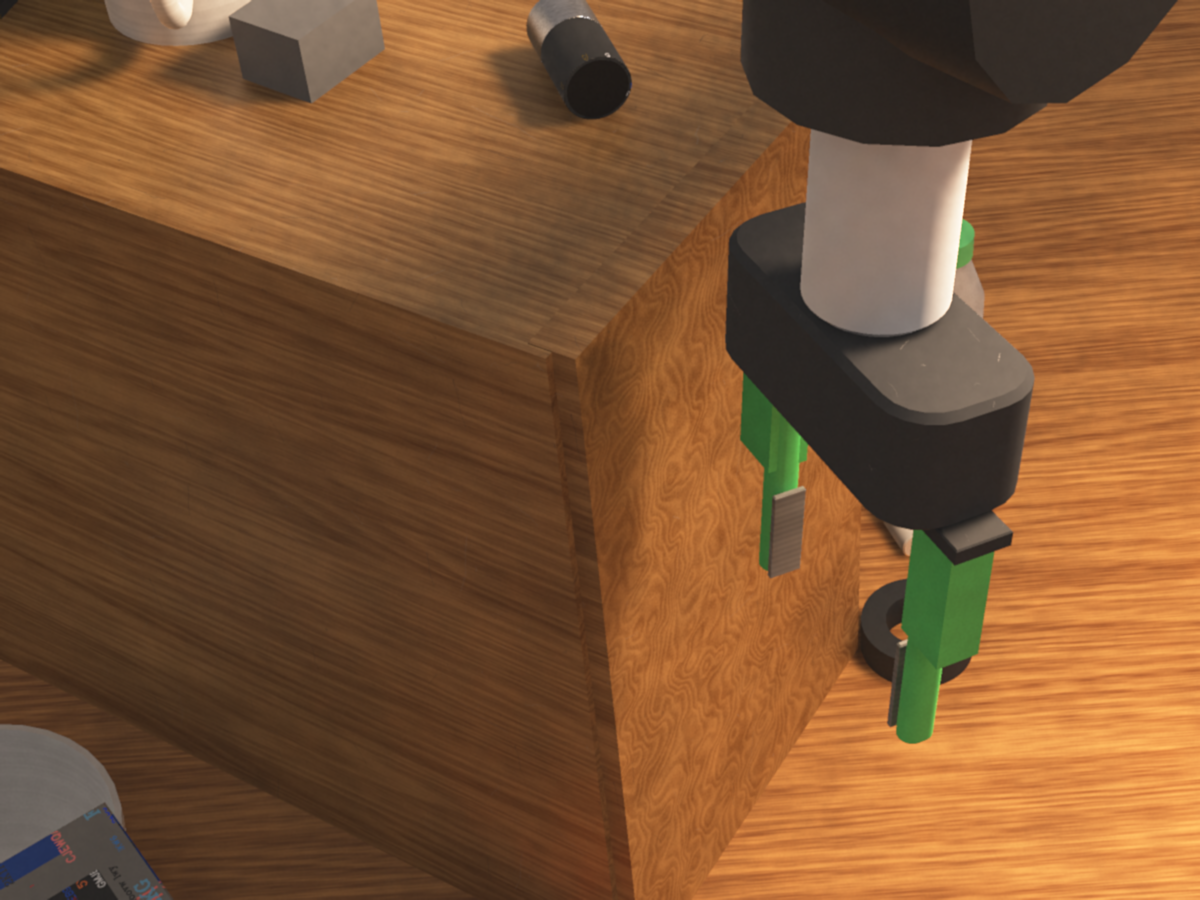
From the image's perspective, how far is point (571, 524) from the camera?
67.0cm

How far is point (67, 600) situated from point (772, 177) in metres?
0.426

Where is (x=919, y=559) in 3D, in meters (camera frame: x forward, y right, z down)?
(0.570, 0.094, 0.032)

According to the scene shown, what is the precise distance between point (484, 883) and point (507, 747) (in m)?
0.119

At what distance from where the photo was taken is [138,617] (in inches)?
35.36

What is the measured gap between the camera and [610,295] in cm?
63.5

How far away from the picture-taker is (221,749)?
3.090 ft

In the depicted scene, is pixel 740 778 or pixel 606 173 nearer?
pixel 606 173

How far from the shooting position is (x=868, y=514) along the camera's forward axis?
3.450 ft

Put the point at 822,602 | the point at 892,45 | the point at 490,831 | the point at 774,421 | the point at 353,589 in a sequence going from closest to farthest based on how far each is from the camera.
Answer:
the point at 892,45 → the point at 774,421 → the point at 353,589 → the point at 490,831 → the point at 822,602

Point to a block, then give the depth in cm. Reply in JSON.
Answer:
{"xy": [305, 43], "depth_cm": 71.8}

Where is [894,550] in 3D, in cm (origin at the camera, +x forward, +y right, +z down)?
(103.1, 15.6, 5.3)

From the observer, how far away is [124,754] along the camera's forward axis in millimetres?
969

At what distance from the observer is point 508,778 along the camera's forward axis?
2.636ft

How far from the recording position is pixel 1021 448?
54.8cm

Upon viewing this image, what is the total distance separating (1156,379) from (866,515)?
20.0 centimetres

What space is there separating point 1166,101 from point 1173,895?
635 millimetres

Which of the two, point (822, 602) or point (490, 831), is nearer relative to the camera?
point (490, 831)
